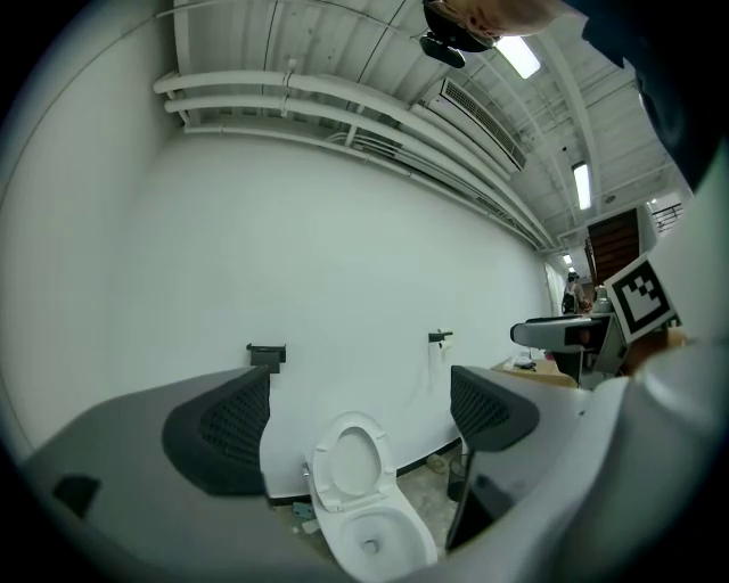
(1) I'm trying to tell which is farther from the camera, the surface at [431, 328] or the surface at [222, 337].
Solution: surface at [431, 328]
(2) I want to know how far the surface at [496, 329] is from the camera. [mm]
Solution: 1575
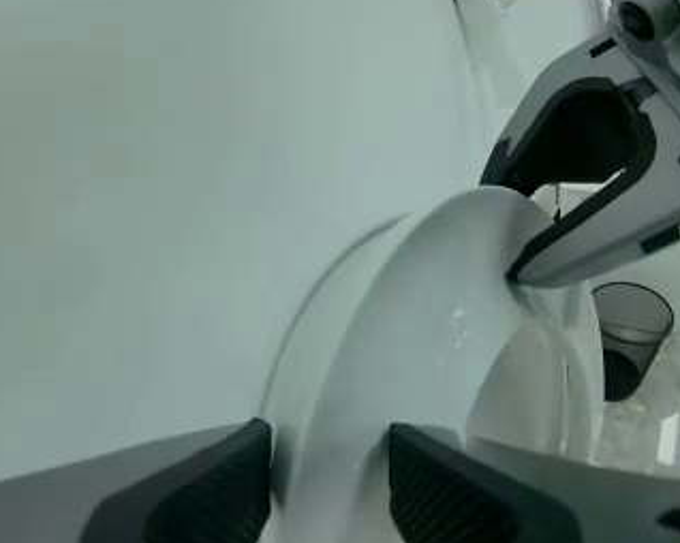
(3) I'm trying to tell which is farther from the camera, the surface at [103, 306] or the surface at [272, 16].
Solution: surface at [272, 16]
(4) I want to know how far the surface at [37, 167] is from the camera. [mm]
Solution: 204
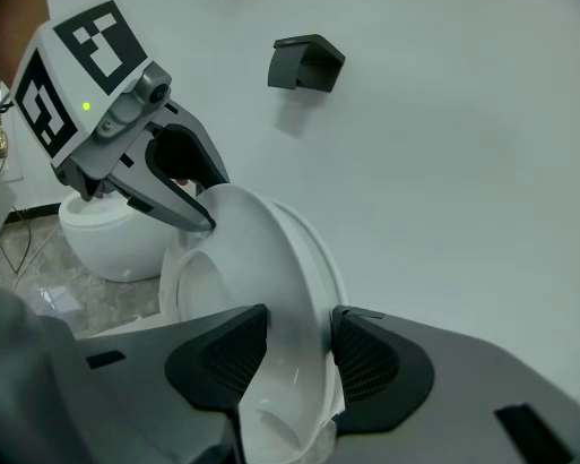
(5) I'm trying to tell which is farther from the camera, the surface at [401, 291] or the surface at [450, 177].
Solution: surface at [401, 291]
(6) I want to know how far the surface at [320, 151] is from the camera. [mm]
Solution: 388
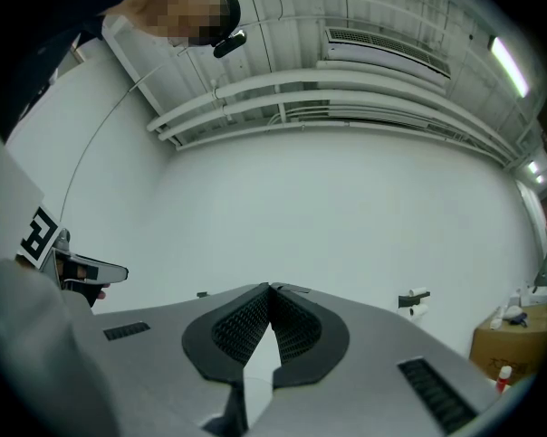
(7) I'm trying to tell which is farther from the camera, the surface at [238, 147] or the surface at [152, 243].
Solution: surface at [238, 147]
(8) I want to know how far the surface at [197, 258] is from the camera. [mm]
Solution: 840
